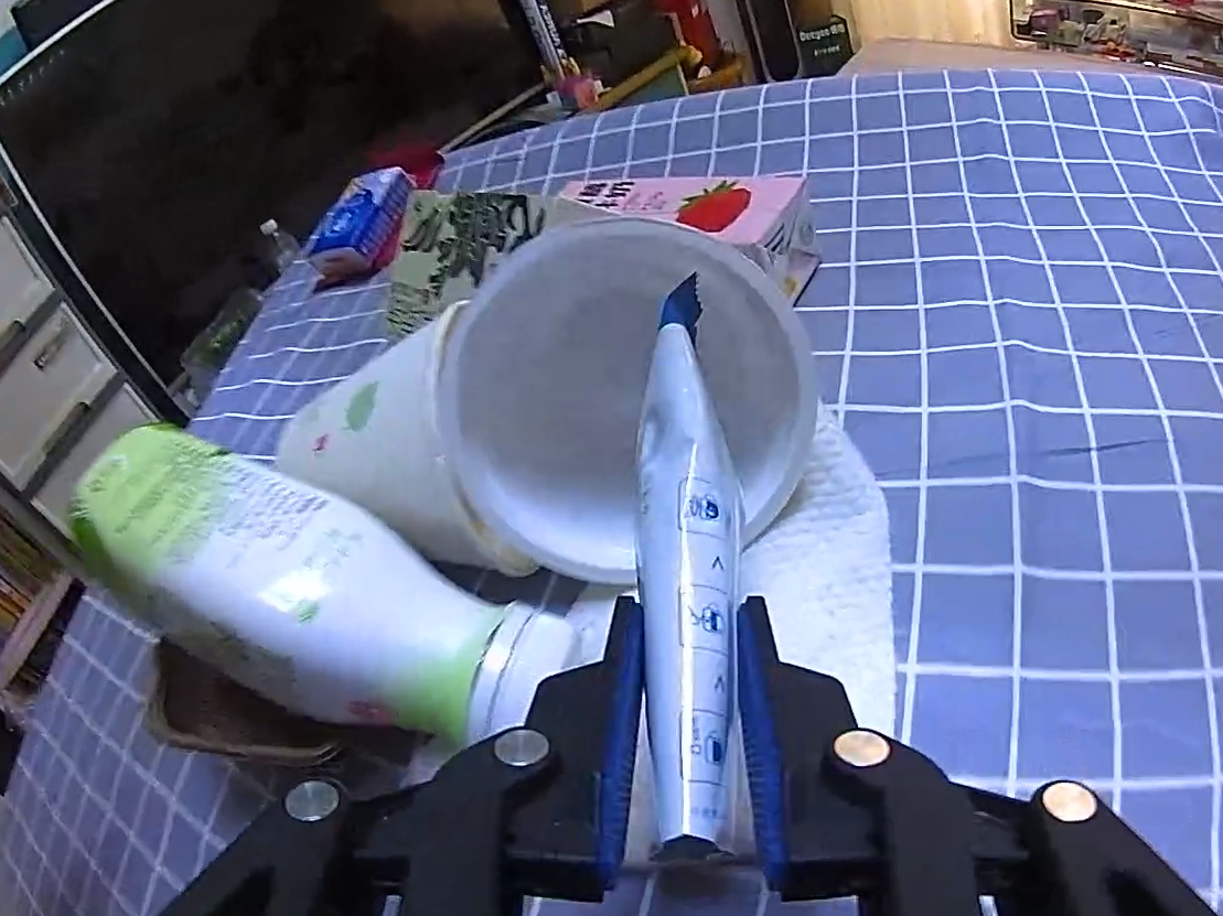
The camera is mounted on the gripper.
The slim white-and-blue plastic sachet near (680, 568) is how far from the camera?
11.9cm
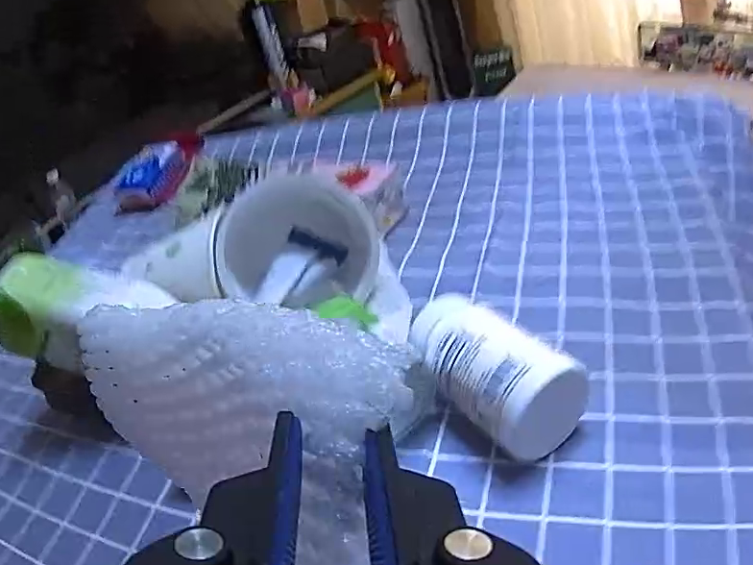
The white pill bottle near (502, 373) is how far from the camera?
23.0cm
